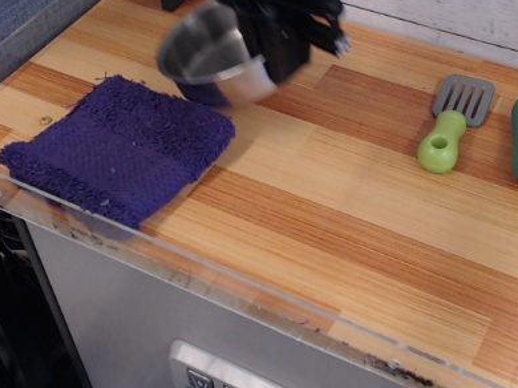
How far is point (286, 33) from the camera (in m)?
0.443
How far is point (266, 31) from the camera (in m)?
0.448
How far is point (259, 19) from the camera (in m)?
0.461
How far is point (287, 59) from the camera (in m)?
0.457
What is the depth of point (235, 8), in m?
0.454
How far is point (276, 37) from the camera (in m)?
0.445
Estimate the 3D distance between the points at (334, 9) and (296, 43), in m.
0.058
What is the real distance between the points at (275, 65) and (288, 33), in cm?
2.9
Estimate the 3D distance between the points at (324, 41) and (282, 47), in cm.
2.7
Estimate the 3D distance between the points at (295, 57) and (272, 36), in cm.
3.3
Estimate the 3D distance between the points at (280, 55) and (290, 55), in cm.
1.7
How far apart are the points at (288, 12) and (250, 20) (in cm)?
2.8
